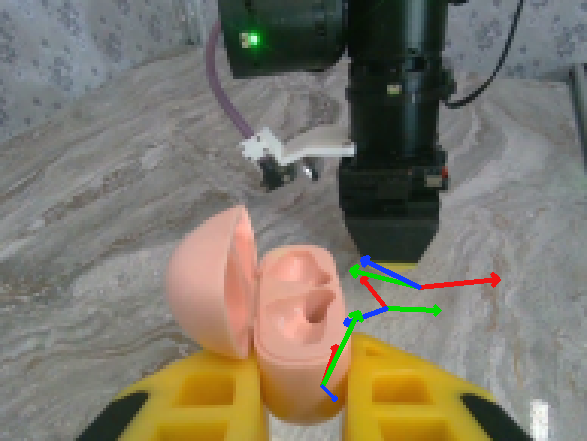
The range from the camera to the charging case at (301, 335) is 7.8 cm.
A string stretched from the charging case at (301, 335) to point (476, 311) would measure 23.6 cm.
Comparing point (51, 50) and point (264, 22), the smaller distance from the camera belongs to point (264, 22).
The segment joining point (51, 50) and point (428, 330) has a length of 65.1 cm.
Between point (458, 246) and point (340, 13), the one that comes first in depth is point (340, 13).
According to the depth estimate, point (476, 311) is 26.8 cm from the camera.
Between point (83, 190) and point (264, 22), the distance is 32.2 cm.
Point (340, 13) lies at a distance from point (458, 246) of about 21.7 cm.
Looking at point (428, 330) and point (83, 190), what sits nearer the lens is point (428, 330).
